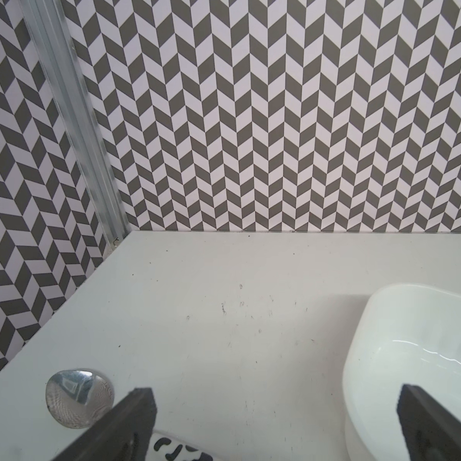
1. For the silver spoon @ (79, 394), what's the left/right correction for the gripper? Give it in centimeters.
15 cm to the left.
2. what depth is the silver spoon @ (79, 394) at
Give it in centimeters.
21 cm.
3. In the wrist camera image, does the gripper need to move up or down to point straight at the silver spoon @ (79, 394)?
Down.
